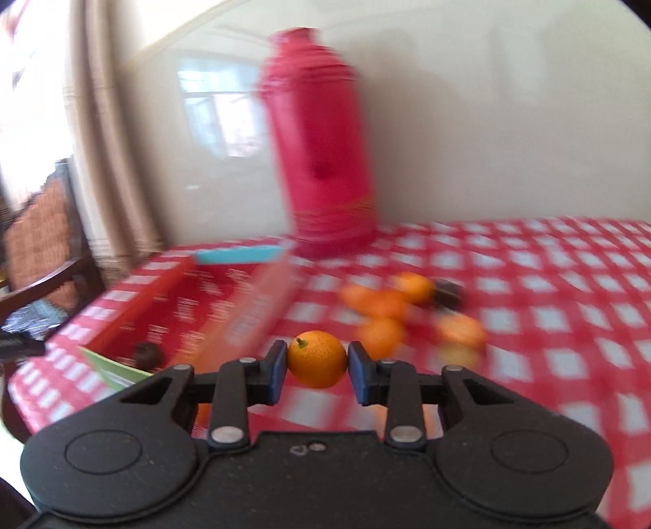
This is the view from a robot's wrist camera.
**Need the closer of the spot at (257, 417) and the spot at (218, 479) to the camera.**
spot at (218, 479)

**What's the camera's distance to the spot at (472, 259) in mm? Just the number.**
363

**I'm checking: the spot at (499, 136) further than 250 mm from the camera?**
yep

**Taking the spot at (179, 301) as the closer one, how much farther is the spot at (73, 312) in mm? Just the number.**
303

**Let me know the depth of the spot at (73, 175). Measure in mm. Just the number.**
593

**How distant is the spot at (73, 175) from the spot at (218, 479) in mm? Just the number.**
910

